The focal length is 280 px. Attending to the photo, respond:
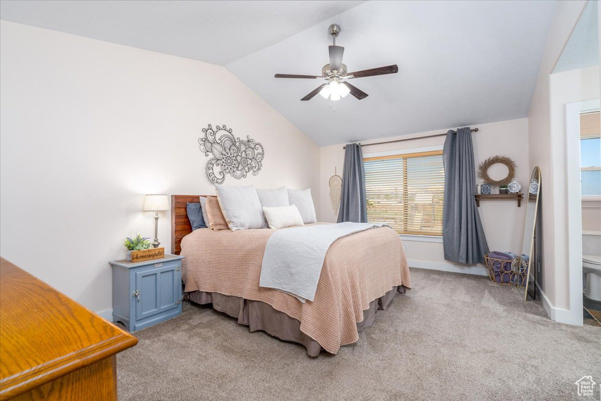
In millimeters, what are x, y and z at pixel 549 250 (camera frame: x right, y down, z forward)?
(2321, 470, 2619)

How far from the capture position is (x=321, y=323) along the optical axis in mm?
1895

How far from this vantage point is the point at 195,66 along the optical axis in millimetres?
3420

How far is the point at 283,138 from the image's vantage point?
4742 mm

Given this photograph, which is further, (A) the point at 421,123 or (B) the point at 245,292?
(A) the point at 421,123

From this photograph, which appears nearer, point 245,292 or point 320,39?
point 245,292

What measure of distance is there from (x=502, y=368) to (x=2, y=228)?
3.61m

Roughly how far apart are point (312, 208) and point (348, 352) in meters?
2.24

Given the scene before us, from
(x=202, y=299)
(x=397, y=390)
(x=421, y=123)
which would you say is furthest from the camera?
(x=421, y=123)

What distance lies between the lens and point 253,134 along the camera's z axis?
4.18 metres

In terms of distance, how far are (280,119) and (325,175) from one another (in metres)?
1.53

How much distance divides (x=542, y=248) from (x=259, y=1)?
3.69 m

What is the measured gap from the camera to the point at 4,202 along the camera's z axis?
82.4 inches

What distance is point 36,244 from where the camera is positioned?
2.22 metres

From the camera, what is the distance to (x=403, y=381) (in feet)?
5.42

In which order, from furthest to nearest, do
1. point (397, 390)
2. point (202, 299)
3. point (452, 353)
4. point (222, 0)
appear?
point (202, 299) > point (222, 0) > point (452, 353) > point (397, 390)

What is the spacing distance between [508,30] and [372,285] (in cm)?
268

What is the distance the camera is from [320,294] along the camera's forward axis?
192 centimetres

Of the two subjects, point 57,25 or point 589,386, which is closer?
point 589,386

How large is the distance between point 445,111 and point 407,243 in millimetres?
2147

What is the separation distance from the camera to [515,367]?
1.79m

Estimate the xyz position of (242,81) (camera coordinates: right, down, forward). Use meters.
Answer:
(-0.83, -1.70, 4.02)

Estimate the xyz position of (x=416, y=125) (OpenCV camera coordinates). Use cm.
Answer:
(182, -117, 442)
